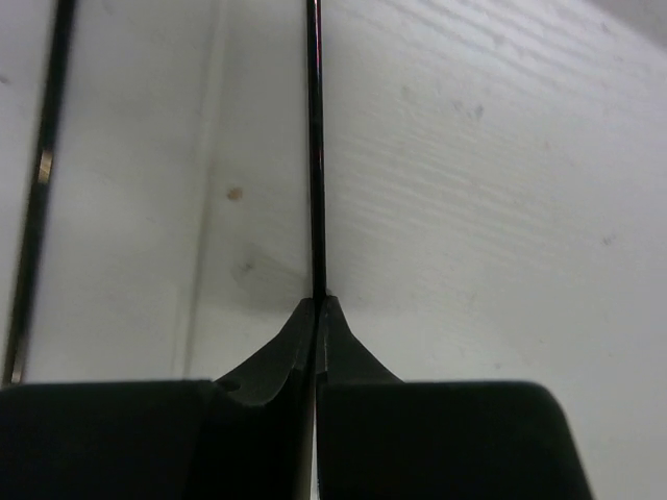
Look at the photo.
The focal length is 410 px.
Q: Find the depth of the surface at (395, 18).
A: The camera is 4.4 inches from the surface at (395, 18).
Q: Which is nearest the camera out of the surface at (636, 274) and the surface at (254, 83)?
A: It's the surface at (254, 83).
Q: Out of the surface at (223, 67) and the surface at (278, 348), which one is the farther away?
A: That would be the surface at (223, 67).
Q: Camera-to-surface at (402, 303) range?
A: 6.1 inches.
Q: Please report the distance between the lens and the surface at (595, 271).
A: Approximately 5.9 inches.
